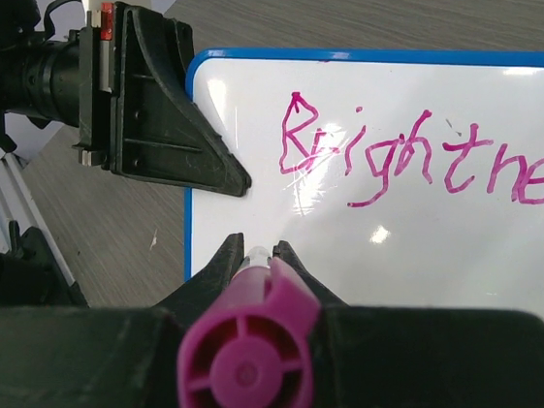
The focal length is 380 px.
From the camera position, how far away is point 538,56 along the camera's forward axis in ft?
0.503

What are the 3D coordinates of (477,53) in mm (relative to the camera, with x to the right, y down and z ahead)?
(88, -65, 163)

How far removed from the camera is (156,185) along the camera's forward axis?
43.0cm

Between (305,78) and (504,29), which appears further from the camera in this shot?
(504,29)

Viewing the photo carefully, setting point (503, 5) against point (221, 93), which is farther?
point (503, 5)

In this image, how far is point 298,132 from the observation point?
0.687ft

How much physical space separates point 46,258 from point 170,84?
34.0 cm

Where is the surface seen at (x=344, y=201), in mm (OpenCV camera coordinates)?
(39, -2, 205)

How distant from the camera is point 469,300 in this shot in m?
0.183

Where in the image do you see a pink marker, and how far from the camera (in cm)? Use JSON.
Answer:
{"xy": [249, 359], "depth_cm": 5.2}

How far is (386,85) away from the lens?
0.183 metres

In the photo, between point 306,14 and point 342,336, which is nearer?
point 342,336

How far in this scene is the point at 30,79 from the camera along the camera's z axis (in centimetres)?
23.2

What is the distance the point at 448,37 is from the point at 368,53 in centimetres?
22.2

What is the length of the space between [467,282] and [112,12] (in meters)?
0.232

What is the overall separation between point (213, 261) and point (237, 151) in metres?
0.125

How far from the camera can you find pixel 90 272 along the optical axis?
1.368 feet

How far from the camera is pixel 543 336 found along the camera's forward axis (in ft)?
0.110
